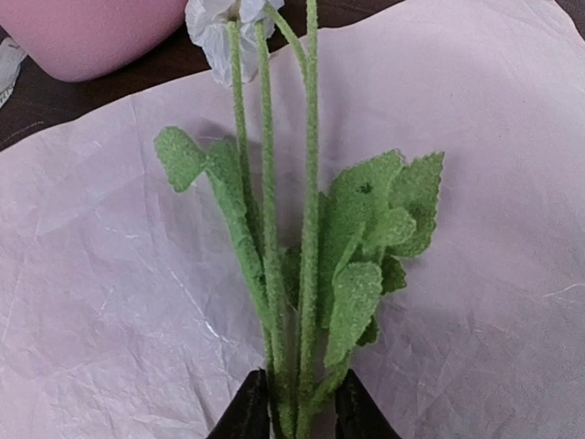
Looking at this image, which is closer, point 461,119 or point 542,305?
point 542,305

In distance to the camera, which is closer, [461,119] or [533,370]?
[533,370]

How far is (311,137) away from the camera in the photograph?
4.31 inches

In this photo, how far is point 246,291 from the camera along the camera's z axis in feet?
0.327

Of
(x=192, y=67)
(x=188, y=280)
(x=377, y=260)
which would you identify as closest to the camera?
(x=377, y=260)

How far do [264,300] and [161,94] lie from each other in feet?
0.340

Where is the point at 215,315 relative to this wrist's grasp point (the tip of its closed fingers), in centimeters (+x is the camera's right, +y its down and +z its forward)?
(-2.9, -2.2, 0.6)

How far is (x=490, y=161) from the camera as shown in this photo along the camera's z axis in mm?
103

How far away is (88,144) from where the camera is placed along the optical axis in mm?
119

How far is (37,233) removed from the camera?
109mm

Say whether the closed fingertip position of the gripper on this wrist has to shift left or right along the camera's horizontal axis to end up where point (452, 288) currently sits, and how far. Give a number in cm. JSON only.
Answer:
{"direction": "right", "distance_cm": 5.1}

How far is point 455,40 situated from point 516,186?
7.6 cm

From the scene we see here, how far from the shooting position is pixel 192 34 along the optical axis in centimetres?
11.2

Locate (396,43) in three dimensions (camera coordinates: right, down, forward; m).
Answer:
(0.045, -0.079, 0.120)

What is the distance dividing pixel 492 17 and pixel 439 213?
12.6 cm

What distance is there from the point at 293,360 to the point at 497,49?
16.4cm

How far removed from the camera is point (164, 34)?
128 mm

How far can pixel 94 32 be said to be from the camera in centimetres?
10.3

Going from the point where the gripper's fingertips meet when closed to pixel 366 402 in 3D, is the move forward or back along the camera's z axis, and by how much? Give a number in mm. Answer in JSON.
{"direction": "back", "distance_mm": 23}

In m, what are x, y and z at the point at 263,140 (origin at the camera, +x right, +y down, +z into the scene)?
(-0.012, -0.028, 0.111)

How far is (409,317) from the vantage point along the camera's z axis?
0.092 metres

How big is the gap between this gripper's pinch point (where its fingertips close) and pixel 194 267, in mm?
54

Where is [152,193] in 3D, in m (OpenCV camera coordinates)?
(-0.057, -0.010, 0.113)

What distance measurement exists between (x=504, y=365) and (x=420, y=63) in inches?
4.94

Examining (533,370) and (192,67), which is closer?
(533,370)

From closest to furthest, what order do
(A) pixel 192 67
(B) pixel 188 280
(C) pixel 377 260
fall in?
(C) pixel 377 260 → (B) pixel 188 280 → (A) pixel 192 67

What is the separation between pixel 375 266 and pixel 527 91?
120 millimetres
